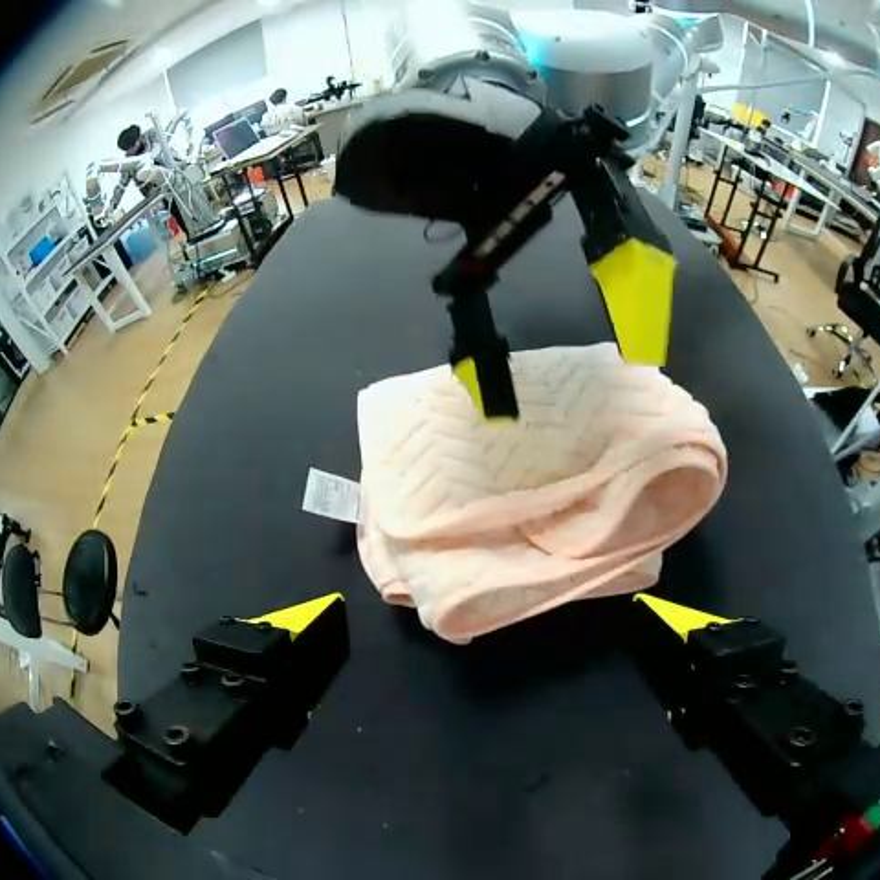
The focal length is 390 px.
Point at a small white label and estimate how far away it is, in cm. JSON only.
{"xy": [329, 495], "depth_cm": 24.0}
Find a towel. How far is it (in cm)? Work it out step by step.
Location: (523, 488)
Edges: (508, 361), (566, 603)
Span in pixels = √((566 − 508)² + (603 − 361)²) = 249 px
Physical span ≈ 12.2 cm
Depth = focal length × physical span / span in pixels = 390 × 12.2 / 249 = 19.1 cm
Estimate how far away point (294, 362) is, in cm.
34.1
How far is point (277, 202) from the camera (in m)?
1.99
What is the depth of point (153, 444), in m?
1.18
